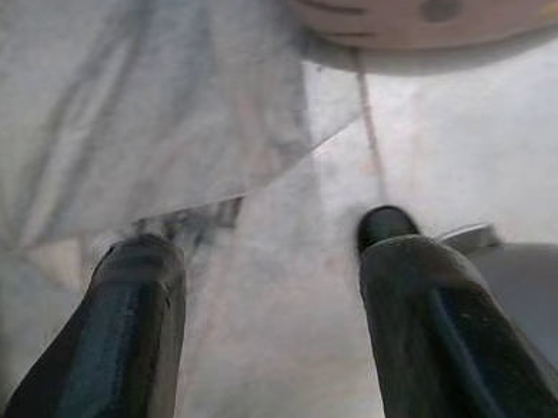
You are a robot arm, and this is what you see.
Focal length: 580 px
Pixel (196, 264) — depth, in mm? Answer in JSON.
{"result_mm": 624}

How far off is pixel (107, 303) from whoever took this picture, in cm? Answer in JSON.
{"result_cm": 6.9}

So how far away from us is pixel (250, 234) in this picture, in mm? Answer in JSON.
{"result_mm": 620}

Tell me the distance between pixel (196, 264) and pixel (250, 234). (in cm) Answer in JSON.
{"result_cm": 6.8}

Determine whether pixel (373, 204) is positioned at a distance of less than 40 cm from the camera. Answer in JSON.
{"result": false}

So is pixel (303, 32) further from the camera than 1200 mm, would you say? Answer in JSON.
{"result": false}

